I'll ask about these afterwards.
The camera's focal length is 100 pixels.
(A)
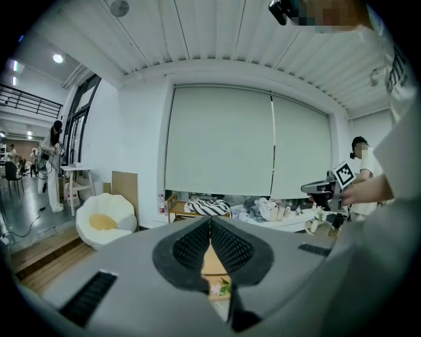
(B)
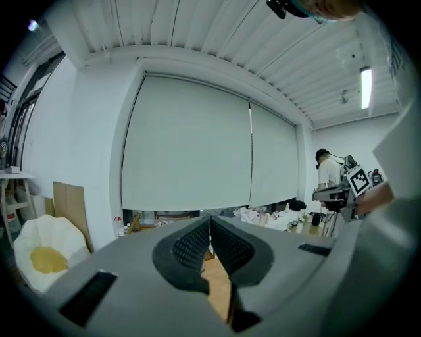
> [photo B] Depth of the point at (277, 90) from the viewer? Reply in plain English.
Roughly 4.8 feet from the viewpoint.
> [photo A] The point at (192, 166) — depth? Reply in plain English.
Close to 4.9 feet.
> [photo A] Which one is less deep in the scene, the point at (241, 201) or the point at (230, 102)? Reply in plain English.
the point at (230, 102)
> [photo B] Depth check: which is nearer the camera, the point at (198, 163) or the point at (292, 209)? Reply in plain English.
Looks like the point at (198, 163).
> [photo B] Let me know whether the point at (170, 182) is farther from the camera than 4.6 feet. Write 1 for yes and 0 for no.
0
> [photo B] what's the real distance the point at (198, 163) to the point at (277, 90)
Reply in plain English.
roughly 7.1 feet
